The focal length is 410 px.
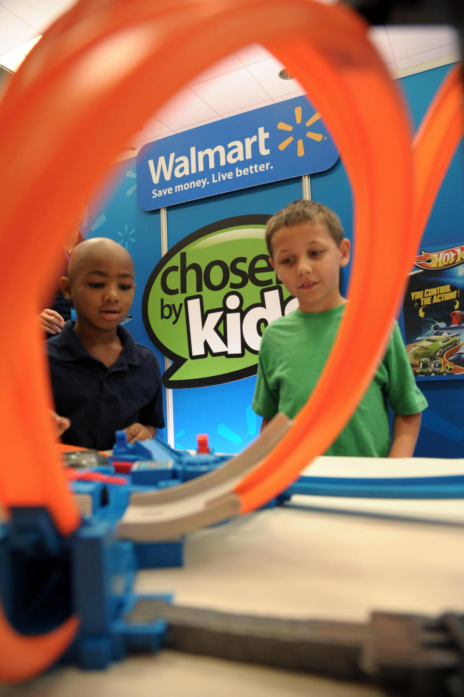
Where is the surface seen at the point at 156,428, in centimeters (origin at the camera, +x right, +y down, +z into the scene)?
(-21, 22, 114)

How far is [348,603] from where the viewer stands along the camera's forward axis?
225 millimetres

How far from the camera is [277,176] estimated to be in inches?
65.1

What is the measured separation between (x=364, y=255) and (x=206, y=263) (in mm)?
1534

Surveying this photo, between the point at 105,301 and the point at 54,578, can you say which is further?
the point at 105,301

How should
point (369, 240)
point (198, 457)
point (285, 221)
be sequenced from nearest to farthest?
point (369, 240)
point (198, 457)
point (285, 221)

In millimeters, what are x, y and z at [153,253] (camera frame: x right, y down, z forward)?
(-362, -440, 1907)

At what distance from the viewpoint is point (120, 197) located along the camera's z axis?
79.2 inches

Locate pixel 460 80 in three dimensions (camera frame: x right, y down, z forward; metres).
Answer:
(0.11, -0.13, 0.20)

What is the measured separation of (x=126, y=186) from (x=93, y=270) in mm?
1356

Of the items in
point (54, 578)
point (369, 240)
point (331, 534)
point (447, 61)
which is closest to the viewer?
point (54, 578)

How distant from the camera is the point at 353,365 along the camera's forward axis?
10.4 inches

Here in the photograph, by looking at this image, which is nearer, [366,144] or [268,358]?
[366,144]

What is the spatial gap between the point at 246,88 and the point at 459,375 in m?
1.57

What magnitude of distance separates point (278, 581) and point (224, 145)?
5.98ft

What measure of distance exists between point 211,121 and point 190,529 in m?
2.13

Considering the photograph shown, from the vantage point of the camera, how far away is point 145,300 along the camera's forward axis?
1886mm

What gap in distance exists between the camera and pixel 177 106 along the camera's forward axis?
6.58ft

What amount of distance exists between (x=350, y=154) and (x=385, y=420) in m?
0.66

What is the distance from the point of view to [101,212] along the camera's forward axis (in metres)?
2.07

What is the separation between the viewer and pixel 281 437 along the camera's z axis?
34 cm

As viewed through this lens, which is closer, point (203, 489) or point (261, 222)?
point (203, 489)

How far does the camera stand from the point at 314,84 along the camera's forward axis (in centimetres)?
27
